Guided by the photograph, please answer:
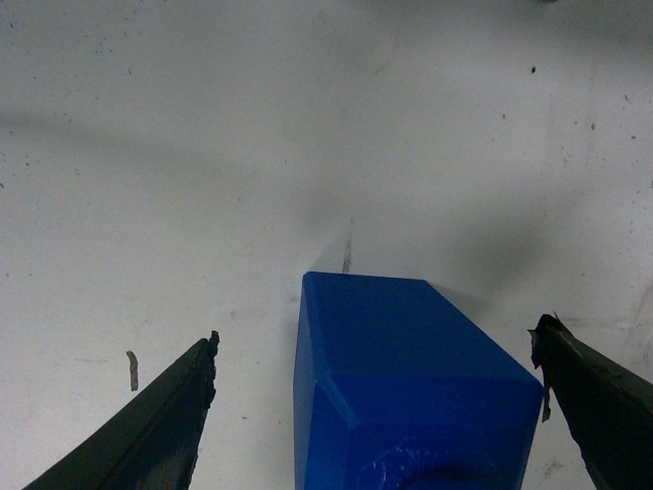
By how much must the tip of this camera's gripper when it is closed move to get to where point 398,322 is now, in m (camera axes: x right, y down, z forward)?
(0.010, -0.004, 0.003)

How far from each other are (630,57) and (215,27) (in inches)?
5.41

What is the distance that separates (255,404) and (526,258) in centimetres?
11.4

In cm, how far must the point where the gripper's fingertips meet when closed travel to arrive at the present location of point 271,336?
5.3

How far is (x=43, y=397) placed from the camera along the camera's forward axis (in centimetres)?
14.2

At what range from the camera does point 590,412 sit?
84 millimetres

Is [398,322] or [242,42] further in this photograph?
[242,42]

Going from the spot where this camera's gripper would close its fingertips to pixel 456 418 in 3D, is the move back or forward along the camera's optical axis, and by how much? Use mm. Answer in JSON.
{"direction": "back", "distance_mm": 27}

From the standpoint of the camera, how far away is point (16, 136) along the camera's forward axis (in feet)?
0.41

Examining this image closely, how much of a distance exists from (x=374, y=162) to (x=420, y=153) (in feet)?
0.05

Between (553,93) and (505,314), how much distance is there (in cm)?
8.0

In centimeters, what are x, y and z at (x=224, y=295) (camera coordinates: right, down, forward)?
(-3.5, 1.6, 14.0)

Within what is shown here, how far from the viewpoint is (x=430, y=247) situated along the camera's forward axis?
0.14 metres

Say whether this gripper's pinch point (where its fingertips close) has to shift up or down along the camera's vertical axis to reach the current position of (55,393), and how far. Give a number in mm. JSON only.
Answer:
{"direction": "down", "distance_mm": 28}

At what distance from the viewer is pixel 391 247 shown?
142mm

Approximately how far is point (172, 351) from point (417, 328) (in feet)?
0.29

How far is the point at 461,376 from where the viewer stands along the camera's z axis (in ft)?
0.26

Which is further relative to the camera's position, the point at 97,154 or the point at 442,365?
the point at 97,154

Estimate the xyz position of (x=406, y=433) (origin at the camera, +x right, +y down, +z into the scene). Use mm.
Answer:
(14, 32, 71)

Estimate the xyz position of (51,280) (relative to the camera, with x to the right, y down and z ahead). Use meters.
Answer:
(-0.092, 0.010, 0.134)

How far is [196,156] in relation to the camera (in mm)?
130

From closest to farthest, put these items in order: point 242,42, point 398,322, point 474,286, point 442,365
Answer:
1. point 442,365
2. point 398,322
3. point 242,42
4. point 474,286

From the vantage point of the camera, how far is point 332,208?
13.8cm

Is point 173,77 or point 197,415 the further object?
point 173,77

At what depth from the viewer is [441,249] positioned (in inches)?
5.68

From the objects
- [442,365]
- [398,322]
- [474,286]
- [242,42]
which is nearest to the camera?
[442,365]

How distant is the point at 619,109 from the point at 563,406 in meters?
0.11
